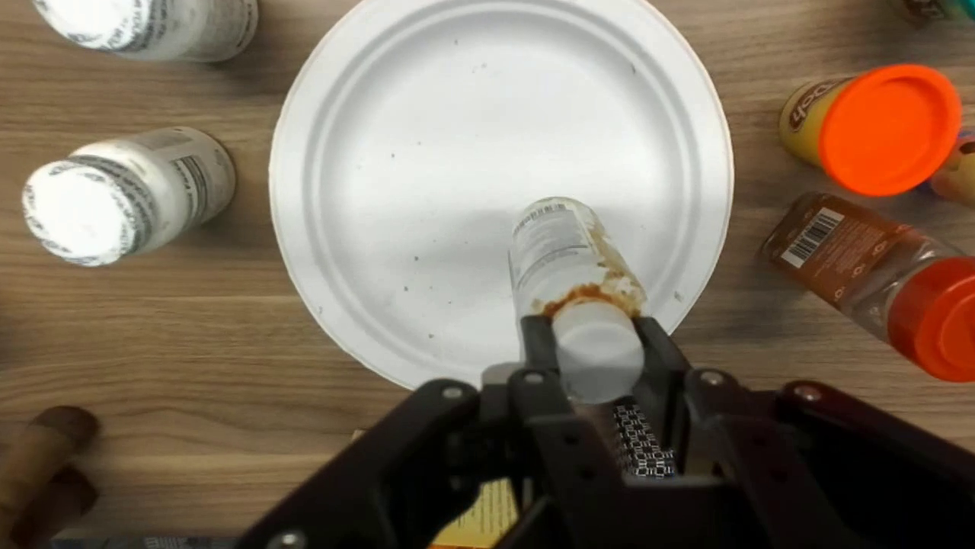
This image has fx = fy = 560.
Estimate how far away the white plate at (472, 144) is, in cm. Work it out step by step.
Actual span ≈ 21.6 cm
Edge pixels: (270, 194), (733, 194)
Span in the image = 733 - 270 = 463 px
Depth = focal length * actual span / span in the image = 560 * 21.6 / 463 = 26.1 cm
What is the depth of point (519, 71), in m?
0.261
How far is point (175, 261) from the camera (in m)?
0.297
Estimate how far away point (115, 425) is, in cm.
33.4
